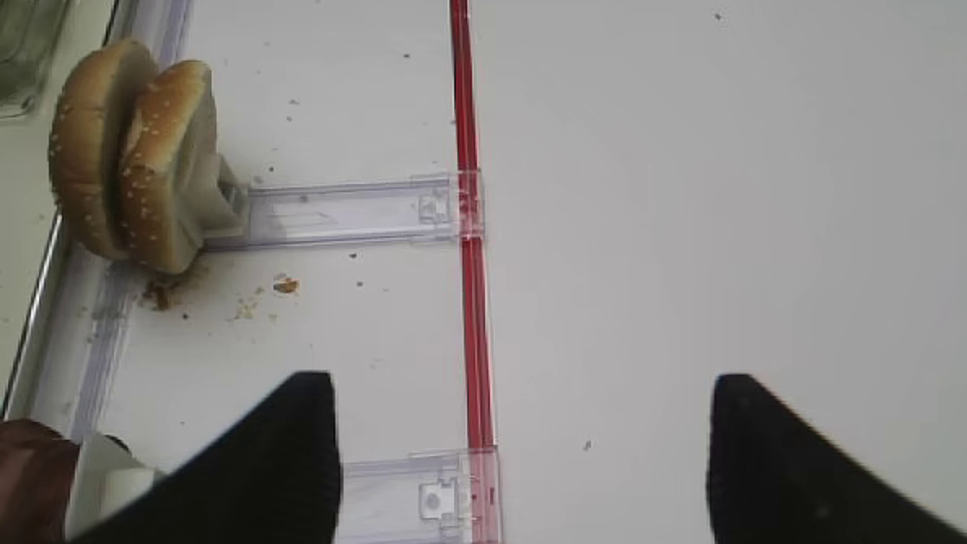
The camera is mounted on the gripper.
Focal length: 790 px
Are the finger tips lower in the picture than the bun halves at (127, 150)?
Yes

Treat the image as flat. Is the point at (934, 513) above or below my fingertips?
Below

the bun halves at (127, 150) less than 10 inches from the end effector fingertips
Yes

